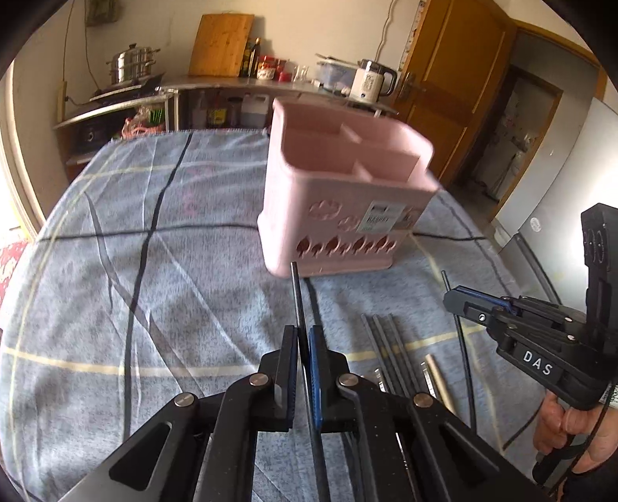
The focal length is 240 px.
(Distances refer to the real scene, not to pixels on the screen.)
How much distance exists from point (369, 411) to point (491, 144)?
368.3 centimetres

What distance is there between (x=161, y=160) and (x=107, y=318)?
0.284m

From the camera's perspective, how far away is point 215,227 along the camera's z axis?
24.7 cm

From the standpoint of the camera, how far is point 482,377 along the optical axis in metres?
0.185

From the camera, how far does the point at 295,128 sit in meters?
0.206

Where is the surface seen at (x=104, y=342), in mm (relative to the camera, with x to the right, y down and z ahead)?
(-170, 71, 134)

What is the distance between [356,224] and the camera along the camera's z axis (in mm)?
205

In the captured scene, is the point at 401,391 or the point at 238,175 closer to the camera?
the point at 401,391

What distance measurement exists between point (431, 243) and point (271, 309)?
24.9 cm

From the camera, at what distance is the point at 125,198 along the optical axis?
0.251 m

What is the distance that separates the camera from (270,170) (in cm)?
20.7

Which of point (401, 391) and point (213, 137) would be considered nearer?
point (401, 391)

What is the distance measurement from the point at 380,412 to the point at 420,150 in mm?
238

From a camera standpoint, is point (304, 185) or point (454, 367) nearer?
point (304, 185)

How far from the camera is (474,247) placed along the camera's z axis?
350 millimetres

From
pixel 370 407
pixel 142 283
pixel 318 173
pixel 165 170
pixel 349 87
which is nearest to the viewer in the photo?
pixel 370 407

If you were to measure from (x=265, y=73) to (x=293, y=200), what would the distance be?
1.344 meters

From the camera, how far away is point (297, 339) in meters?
0.108

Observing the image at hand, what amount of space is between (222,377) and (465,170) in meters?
3.435

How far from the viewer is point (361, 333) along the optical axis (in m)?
0.201

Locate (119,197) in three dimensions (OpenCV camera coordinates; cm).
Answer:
(-25.8, -8.0, 24.9)

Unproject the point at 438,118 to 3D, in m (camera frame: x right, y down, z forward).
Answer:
(0.839, -0.881, 1.234)

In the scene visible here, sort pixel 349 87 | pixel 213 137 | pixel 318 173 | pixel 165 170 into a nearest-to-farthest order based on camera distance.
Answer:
pixel 318 173
pixel 165 170
pixel 213 137
pixel 349 87
